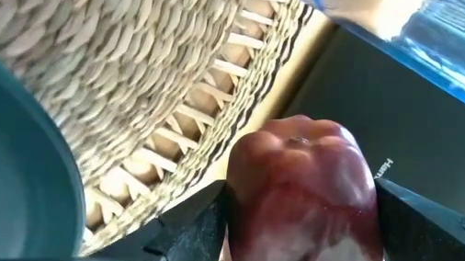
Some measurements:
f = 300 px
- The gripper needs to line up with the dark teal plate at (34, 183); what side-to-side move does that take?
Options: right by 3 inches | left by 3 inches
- left by 3 inches
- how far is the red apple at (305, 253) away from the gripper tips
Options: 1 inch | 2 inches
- 1 inch
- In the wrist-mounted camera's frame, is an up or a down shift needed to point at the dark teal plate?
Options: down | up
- up
